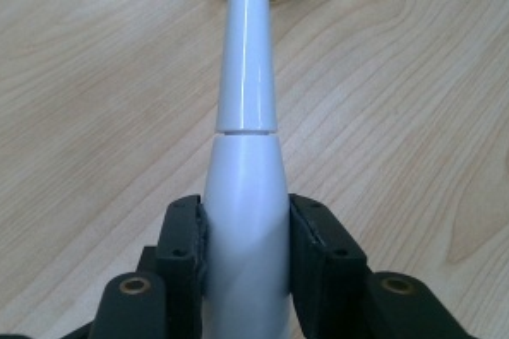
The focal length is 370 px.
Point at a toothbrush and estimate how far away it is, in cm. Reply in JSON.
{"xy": [247, 197], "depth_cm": 8.9}
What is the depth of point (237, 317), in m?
0.092
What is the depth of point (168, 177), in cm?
18.0
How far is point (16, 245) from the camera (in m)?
0.171
